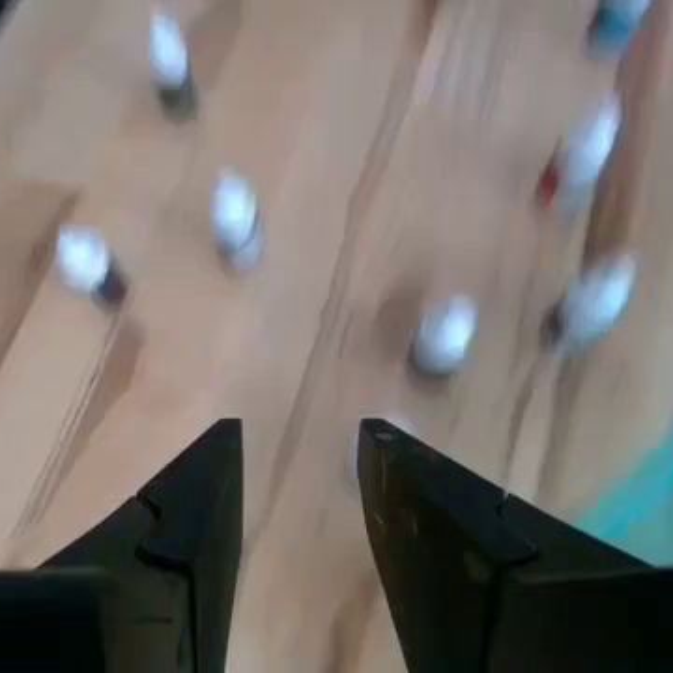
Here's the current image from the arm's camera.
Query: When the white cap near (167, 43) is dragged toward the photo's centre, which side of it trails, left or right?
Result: Left.
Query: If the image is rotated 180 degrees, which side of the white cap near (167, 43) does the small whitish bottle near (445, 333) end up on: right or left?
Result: Left.
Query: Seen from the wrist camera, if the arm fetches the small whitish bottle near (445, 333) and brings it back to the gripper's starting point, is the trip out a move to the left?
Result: No.
